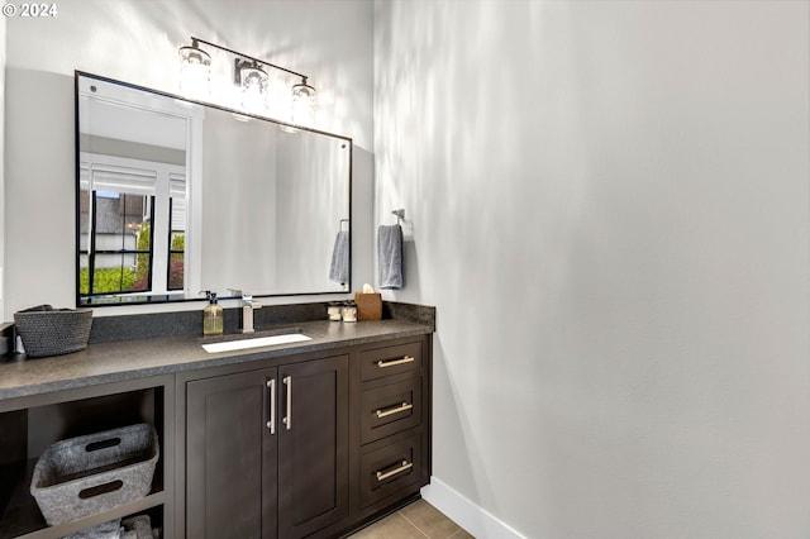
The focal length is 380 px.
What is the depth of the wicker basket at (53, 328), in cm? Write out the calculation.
Endpoints: (15, 331), (92, 323)
Actual size ≈ 27.6 cm
Apparent size = √((92 − 15)² + (331 − 323)²) = 77 px
Distance from the camera = focal length × actual size / apparent size = 380 × 27.6 / 77 = 136.2 cm
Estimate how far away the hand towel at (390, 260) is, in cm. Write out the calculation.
Endpoints: (390, 224), (391, 289)
Actual size ≈ 37.2 cm
Apparent size = √((391 − 390)² + (289 − 224)²) = 65 px
Distance from the camera = focal length × actual size / apparent size = 380 × 37.2 / 65 = 217.5 cm
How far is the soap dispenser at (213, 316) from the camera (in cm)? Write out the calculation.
Endpoints: (213, 291), (213, 335)
Actual size ≈ 21.0 cm
Apparent size = 335 − 291 = 44 px
Distance from the camera = focal length × actual size / apparent size = 380 × 21.0 / 44 = 181.4 cm
